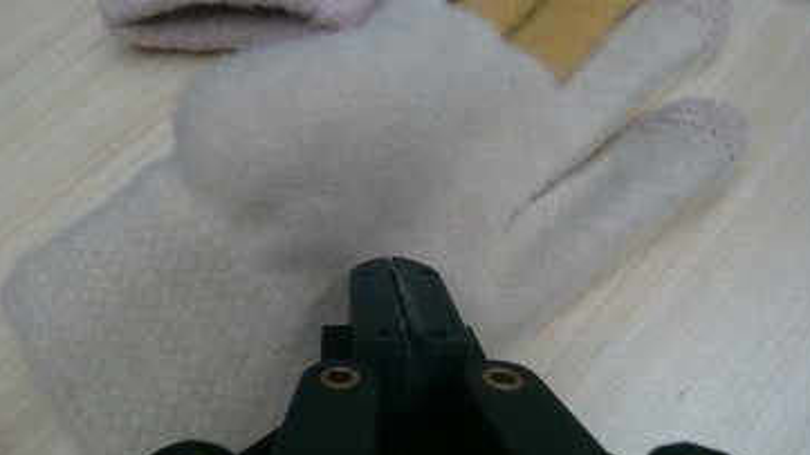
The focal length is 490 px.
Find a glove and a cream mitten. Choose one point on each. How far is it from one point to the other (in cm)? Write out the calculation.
Glove: pixel (191, 25), depth ≈ 14.1 cm
Cream mitten: pixel (384, 140), depth ≈ 11.4 cm
Gap across the image ≈ 6.7 cm
Depth gap = 14.1 - 11.4 = 2.7 cm
Total distance = sqrt(gap across the image^2 + depth gap^2) = sqrt(6.7^2 + 2.7^2) = 7.2 cm
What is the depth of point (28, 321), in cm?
12.0
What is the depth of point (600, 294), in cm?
11.3
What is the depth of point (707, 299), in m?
0.112
